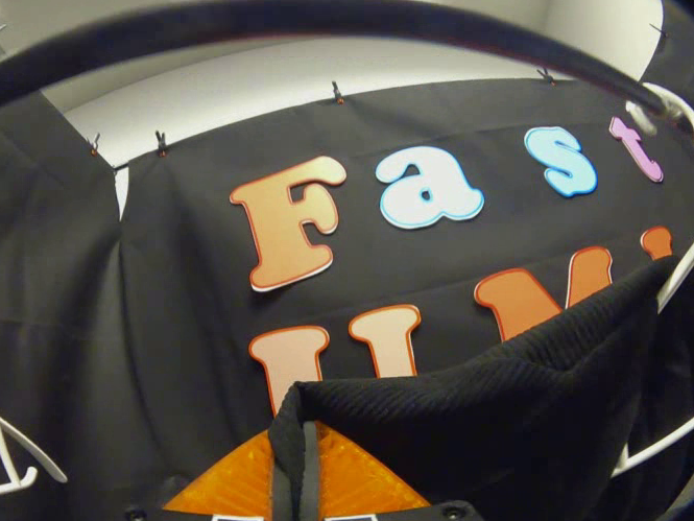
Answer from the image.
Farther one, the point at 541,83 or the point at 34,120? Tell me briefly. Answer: The point at 541,83.
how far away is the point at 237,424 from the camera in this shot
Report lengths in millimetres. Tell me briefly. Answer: 614 millimetres or so.
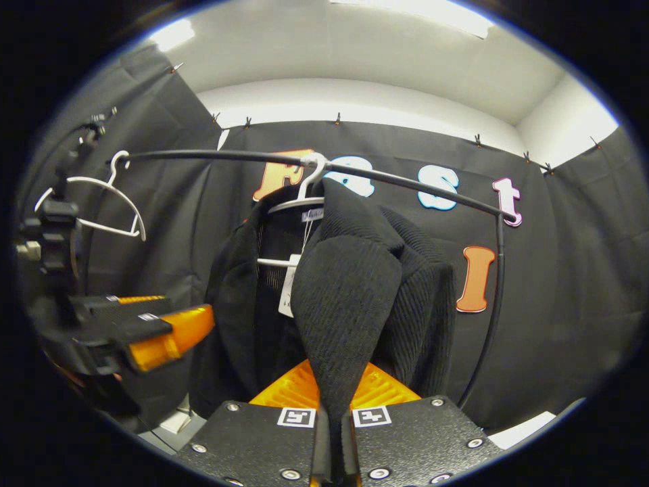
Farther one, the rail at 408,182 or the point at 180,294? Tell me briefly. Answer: The point at 180,294.
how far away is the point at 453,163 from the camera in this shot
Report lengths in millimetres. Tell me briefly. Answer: 885 millimetres or so.
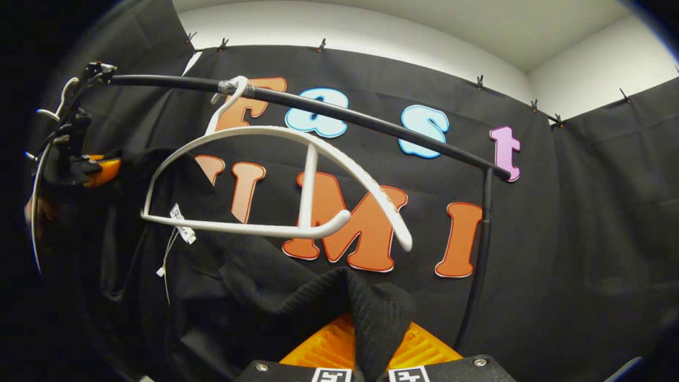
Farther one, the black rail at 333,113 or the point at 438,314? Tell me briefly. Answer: The point at 438,314.
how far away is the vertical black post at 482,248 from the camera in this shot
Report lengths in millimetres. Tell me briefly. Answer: 294 millimetres or so.
